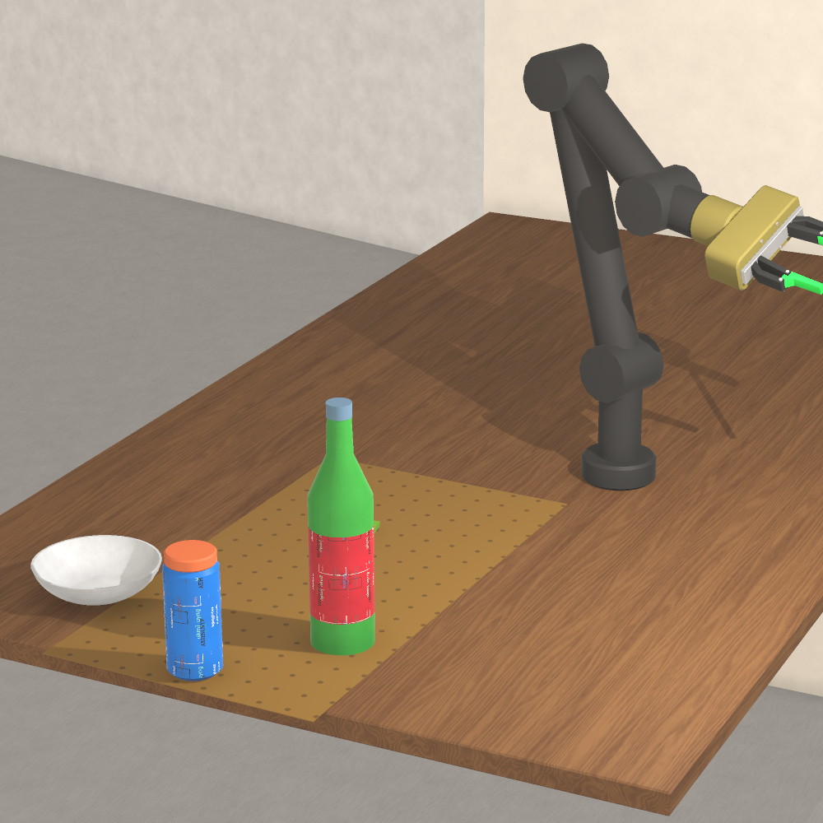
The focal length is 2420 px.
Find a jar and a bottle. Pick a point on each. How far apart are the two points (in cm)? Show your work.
Jar: pixel (192, 610), depth ≈ 271.7 cm
Bottle: pixel (341, 543), depth ≈ 276.3 cm
Gap across the image ≈ 18.0 cm
Depth gap = 276.3 - 271.7 = 4.6 cm
Distance = √(gap across the image² + depth gap²) = √(18.0² + 4.6²) = 18.6 cm
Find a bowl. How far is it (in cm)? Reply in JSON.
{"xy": [96, 568], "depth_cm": 302.0}
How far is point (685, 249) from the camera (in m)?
4.291
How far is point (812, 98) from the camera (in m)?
4.168
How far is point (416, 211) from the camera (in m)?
7.099
